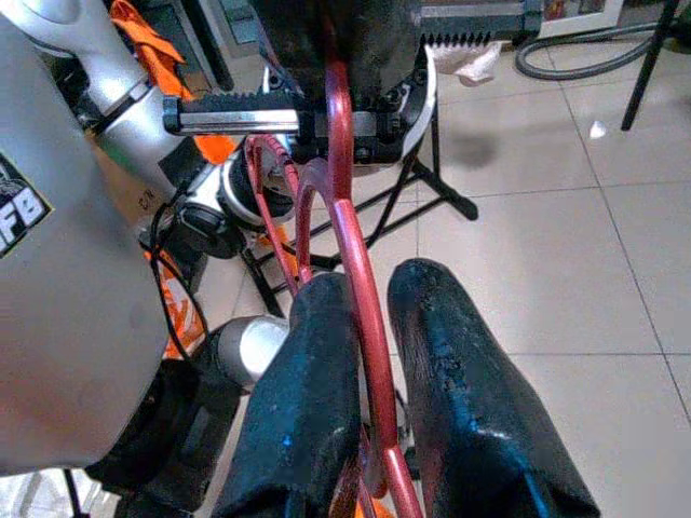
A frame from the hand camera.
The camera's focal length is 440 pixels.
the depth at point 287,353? 0.070m
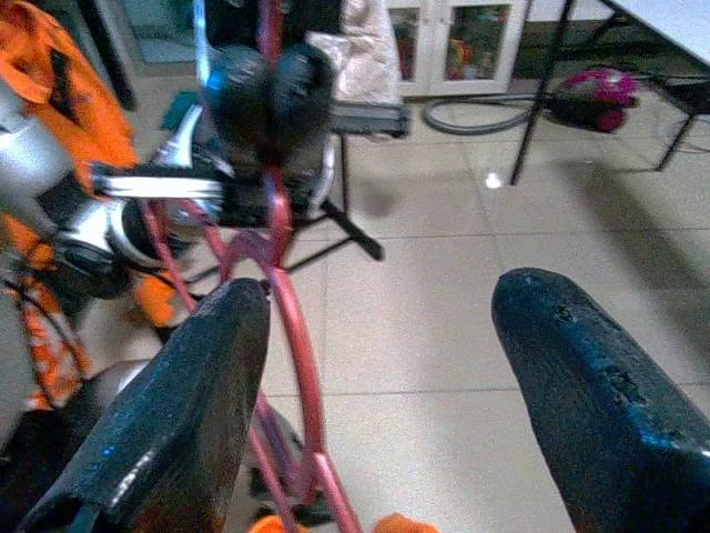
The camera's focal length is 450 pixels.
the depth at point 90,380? 0.437m
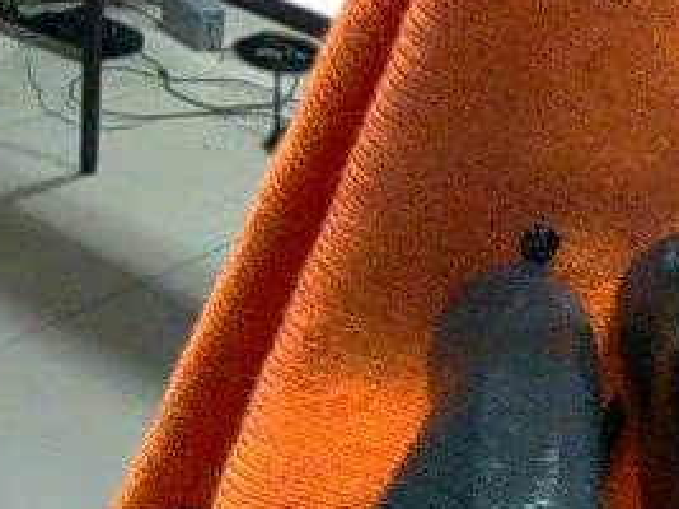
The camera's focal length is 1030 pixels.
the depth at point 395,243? 0.098m
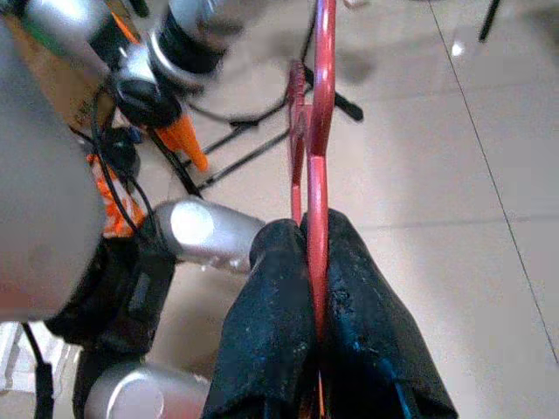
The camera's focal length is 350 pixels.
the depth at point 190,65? 0.297m
